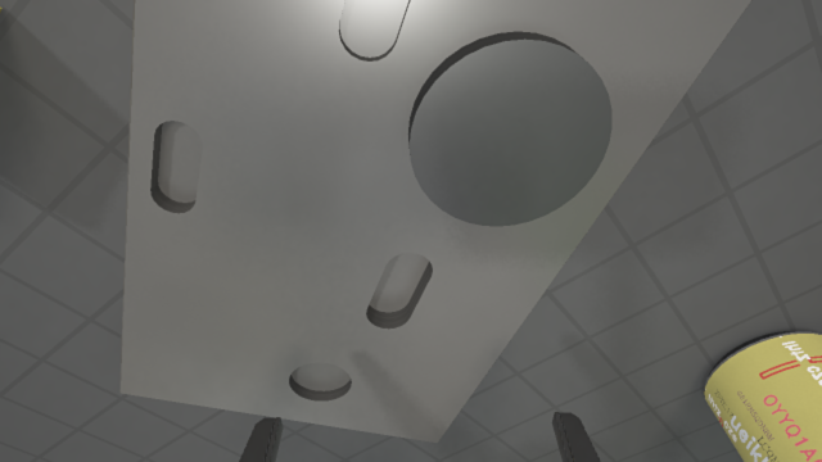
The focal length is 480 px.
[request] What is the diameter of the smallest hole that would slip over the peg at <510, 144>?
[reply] 5 cm
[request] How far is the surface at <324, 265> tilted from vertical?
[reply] 90 deg
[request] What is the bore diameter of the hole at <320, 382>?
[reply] 2 cm
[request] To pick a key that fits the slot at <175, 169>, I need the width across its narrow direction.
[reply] 1 cm
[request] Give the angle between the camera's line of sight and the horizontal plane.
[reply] 54 deg
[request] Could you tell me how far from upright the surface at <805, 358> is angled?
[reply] 0 deg
